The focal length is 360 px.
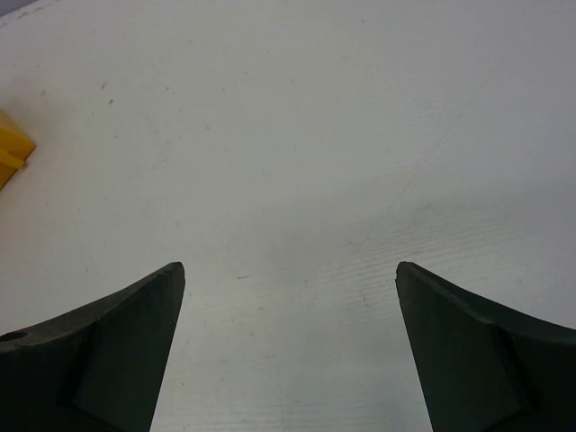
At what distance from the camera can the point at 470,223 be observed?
0.24 m

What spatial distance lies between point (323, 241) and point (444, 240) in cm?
8.5

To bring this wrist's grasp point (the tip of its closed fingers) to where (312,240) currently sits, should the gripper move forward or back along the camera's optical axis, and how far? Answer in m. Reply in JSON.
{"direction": "forward", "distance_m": 0.120}

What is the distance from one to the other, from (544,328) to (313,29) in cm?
31.0

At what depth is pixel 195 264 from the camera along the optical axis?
0.29 meters

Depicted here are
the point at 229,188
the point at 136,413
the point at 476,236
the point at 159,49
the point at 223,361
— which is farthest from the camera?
the point at 159,49

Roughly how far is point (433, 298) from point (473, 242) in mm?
148

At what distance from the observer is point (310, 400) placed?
0.789ft

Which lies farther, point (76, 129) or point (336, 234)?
point (76, 129)

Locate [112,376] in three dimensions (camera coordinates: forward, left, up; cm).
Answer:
(9.1, 4.8, -4.0)

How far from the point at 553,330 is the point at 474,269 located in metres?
0.17

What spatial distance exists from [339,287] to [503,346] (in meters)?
0.18

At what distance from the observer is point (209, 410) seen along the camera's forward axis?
0.846 ft

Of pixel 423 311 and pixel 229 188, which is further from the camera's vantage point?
pixel 229 188

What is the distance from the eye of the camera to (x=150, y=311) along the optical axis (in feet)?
0.38

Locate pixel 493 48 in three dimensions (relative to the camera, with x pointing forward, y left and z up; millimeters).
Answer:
(266, -151, 132)

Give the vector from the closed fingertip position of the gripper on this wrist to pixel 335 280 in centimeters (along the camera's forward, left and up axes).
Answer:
(10.8, -3.0, -2.5)

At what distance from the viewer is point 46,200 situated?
356 millimetres

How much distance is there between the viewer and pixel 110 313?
9.2 cm

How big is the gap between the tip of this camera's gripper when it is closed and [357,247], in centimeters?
11.9

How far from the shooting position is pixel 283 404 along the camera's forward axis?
0.24 meters

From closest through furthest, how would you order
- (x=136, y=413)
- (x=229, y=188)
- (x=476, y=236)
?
(x=136, y=413) → (x=476, y=236) → (x=229, y=188)

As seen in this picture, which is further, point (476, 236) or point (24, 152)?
point (24, 152)

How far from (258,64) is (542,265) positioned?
27.6 cm

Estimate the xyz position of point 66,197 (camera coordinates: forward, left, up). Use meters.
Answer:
(0.350, 0.229, 0.024)

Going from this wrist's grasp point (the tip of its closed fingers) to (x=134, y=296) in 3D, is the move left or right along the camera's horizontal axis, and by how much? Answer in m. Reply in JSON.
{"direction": "left", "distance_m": 0.047}

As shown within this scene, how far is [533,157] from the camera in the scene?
0.24 meters
